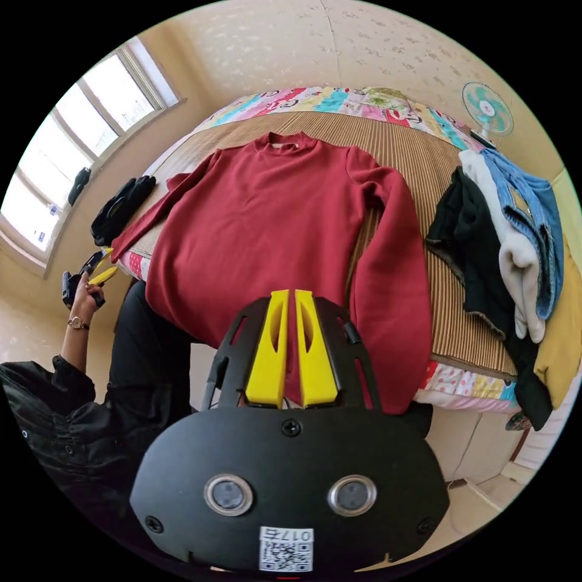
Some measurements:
Give me the depth of the surface at <205, 208>. Answer in centimetres.

Roughly 33.0 cm.

Could you check which is nearer to the camera, the surface at <398, 264> or the surface at <341, 182>?

The surface at <398, 264>.

How far away from the viewer does the surface at <310, 266> sit? Answer in centimetres.

Roughly 25.8 cm.

